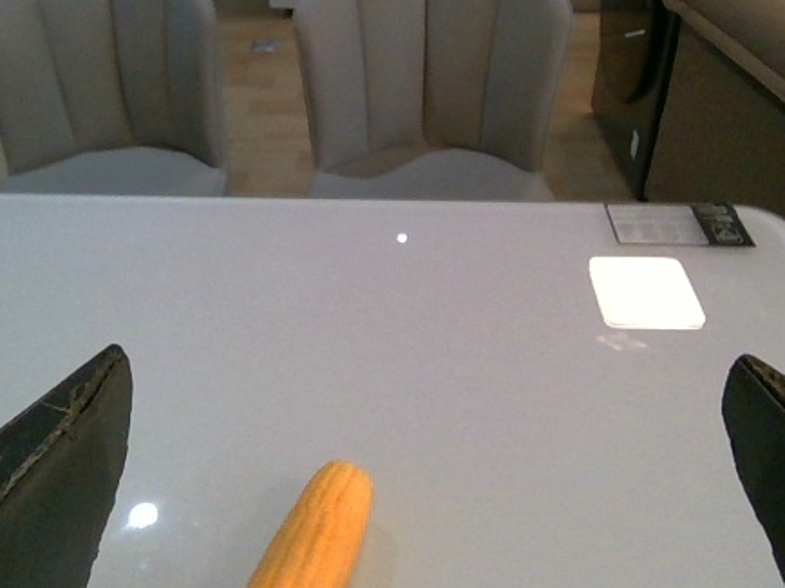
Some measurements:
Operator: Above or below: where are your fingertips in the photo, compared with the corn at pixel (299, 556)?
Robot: In the photo, the fingertips are above the corn at pixel (299, 556).
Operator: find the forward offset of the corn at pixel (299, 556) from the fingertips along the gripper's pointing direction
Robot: The corn at pixel (299, 556): 16.5 centimetres.
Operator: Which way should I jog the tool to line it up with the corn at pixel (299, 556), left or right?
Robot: My answer: left.
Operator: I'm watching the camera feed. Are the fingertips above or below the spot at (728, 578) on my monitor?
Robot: In the camera image, the fingertips are above the spot at (728, 578).
